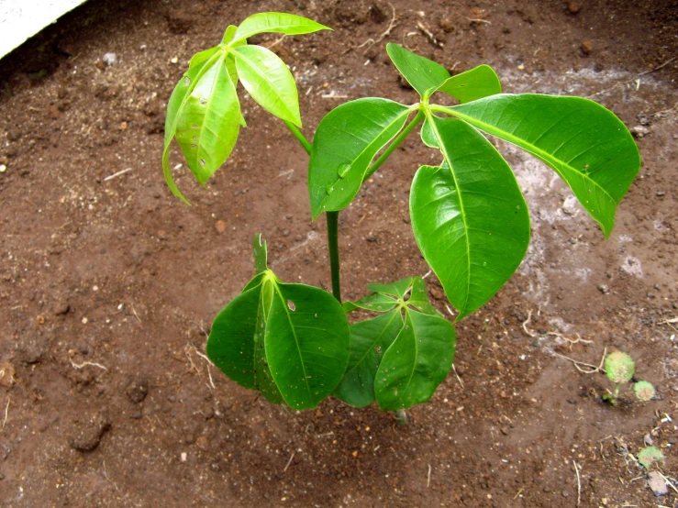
Planning a pinch grasp: is the green leaf at (469, 216) narrower than the 3 centimetres finger gap? Answer in JSON.
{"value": false}

For my depth test, please say which of the small twig at (585, 364) and the small green plant sprout at (441, 215) is the farther object. Answer in JSON.
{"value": "small twig"}

width of the pale green leaf at (209, 121), in cm? Answer in JSON.
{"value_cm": 3.5}

Looking at the small green plant sprout at (441, 215), how wide is it, in cm? Answer in JSON.
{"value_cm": 26.6}

Compute the depth of the green leaf at (469, 216) in camera coordinates. I need it in cm. Answer in JSON.
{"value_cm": 42.3}

Say the depth of the pale green leaf at (209, 121). I need it in cm. Answer in JSON.
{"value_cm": 43.4}

